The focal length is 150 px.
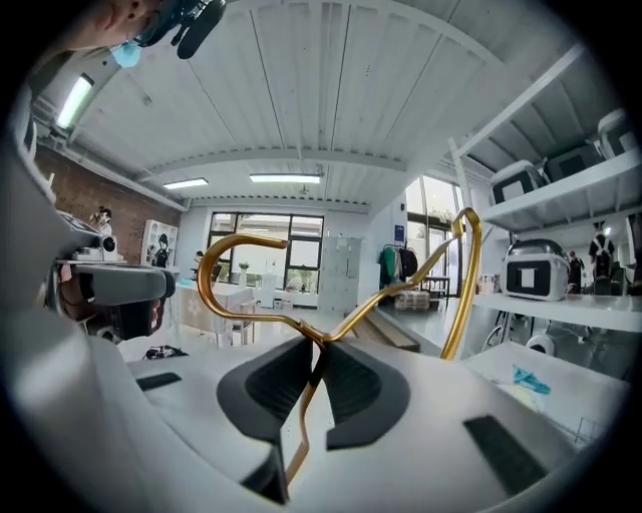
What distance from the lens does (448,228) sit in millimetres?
3788

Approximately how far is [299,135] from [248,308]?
220.2 centimetres

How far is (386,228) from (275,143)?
3113 mm

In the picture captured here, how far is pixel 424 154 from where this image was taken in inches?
61.97

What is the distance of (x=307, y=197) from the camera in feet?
11.827

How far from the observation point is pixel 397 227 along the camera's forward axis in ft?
12.063

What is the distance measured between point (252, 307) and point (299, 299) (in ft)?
6.329

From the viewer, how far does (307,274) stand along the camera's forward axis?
152.18 inches

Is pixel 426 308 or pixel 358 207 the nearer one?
pixel 426 308

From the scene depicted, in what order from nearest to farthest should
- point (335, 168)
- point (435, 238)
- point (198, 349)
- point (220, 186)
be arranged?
point (198, 349) < point (335, 168) < point (220, 186) < point (435, 238)

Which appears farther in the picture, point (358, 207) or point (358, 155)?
point (358, 207)

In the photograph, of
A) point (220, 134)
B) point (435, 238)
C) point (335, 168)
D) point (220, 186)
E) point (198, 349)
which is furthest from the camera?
point (435, 238)

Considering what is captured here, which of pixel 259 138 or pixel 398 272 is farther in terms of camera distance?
pixel 398 272

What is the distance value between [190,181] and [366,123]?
3.051 metres

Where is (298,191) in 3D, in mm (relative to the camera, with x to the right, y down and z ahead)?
(-519, -1484, 3309)

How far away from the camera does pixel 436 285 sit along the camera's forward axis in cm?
300.2

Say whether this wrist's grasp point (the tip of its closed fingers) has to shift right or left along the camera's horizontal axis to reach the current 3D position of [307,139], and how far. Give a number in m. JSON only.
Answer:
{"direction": "left", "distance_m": 0.178}

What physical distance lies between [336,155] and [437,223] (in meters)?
3.798

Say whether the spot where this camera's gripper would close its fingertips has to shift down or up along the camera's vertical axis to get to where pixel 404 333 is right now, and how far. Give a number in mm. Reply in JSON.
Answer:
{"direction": "down", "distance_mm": 1014}

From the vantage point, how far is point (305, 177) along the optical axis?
212.9 centimetres

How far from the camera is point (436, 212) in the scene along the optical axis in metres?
3.865

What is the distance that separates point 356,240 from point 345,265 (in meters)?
0.594

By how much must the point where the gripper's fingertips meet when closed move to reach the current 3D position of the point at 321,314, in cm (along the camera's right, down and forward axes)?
(1.7, 122.0, 309.7)

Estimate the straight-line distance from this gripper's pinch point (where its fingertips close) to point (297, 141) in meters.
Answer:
2.255

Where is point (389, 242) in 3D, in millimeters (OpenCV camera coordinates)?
(1732, -336, 3623)

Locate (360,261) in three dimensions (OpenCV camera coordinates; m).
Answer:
(0.901, 0.108, 3.381)

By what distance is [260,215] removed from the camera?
3949 millimetres
